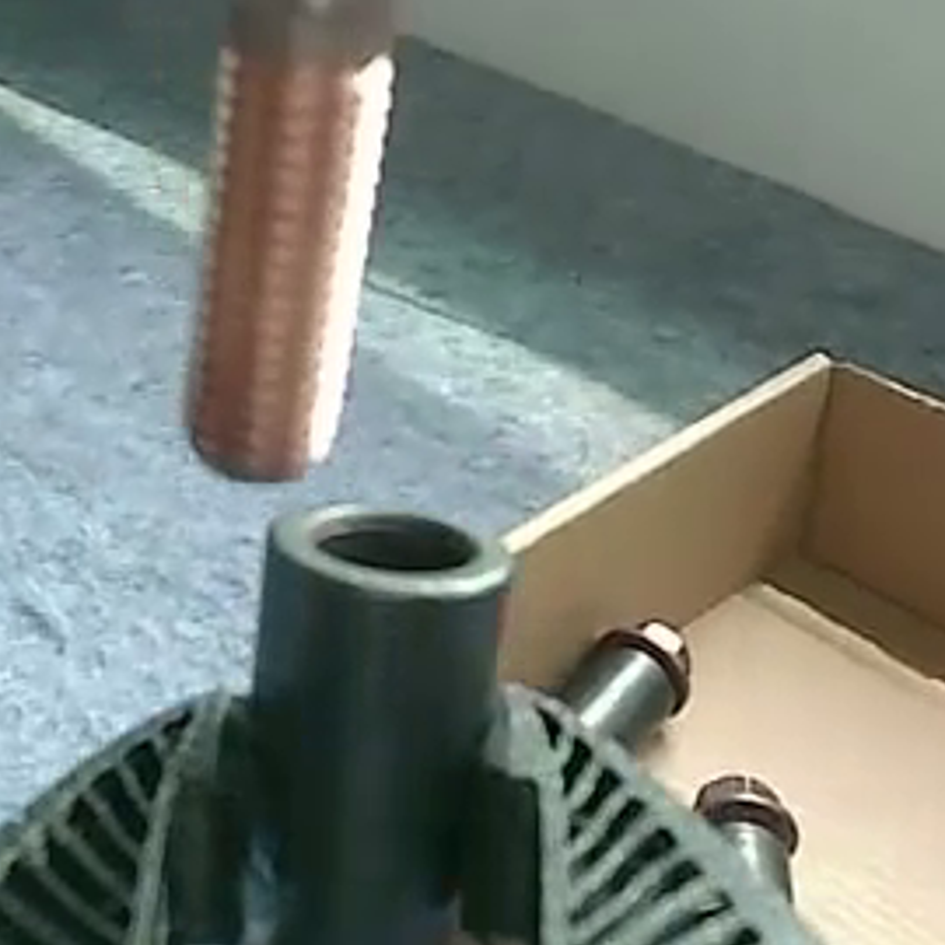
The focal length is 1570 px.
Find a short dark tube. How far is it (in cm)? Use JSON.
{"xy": [379, 603], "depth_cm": 10.2}
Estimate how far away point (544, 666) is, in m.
0.30
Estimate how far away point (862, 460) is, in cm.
33.8
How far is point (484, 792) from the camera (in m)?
0.11
